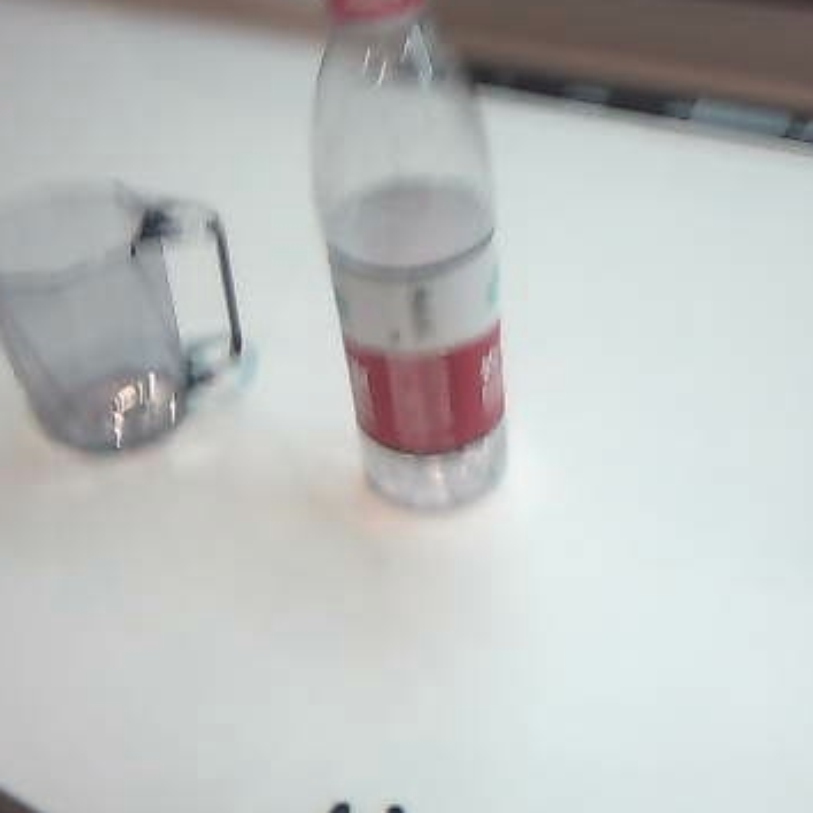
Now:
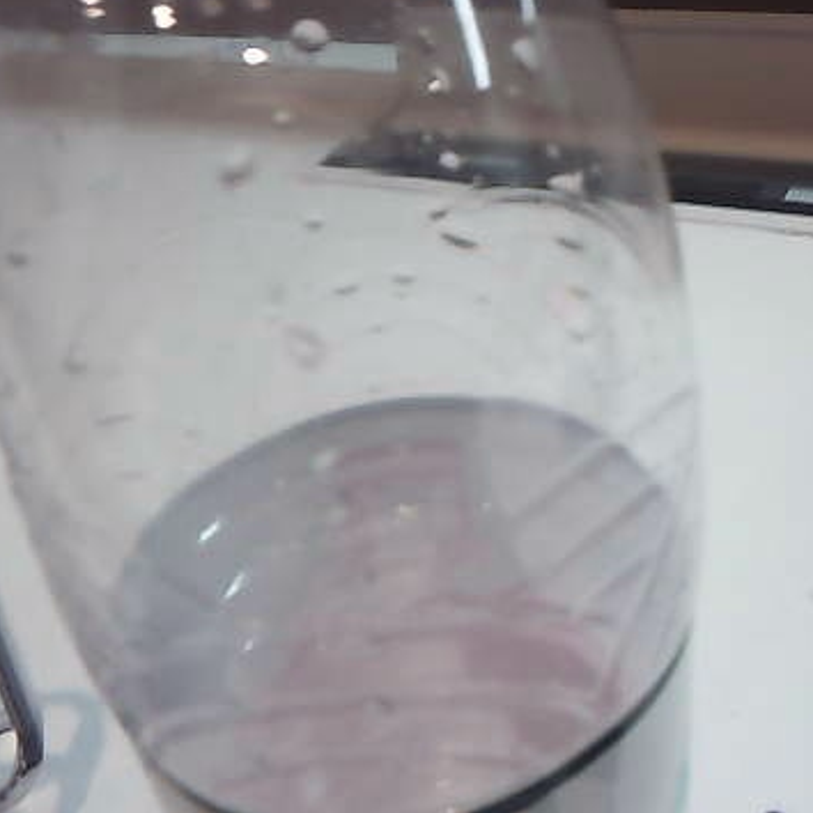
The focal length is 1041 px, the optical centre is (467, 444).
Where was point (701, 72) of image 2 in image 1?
[618, 19]
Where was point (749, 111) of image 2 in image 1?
[649, 48]
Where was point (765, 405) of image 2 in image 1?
[612, 231]
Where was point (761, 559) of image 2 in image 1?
[588, 303]
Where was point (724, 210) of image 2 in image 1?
[619, 116]
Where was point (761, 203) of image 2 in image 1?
[643, 113]
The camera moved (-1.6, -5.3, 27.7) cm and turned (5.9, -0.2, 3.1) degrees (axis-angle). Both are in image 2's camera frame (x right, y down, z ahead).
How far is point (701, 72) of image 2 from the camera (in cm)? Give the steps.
Match in image 1: (618, 19)
Lens distortion: small
Without the rotation = (618, 19) rotated by (-5.9, 0.2, -3.1) degrees = (597, 132)
Parallax in x = 597 - 701 = -104 px
Pixels from centre = 597 - 467 = 130 px
Depth = (focal length · move right - pixels from centre · move ahead) / parallax = (1041 · (-1.6) - 130 · 27.7) / (-104) = (-1665.6 - 3601) / (-104) = -5266.6 / (-104) = 50.6 cm
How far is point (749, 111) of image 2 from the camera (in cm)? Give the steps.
Match in image 1: (649, 48)
Lens distortion: small
Without the rotation = (649, 48) rotated by (-5.9, 0.2, -3.1) degrees = (629, 157)
Parallax in x = 629 - 749 = -120 px
Pixels from centre = 629 - 467 = 162 px
Depth = (focal length · move right - pixels from centre · move ahead) / parallax = (1041 · (-1.6) - 162 · 27.7) / (-120) = (-1665.6 - 4487.4) / (-120) = -6153 / (-120) = 51.3 cm
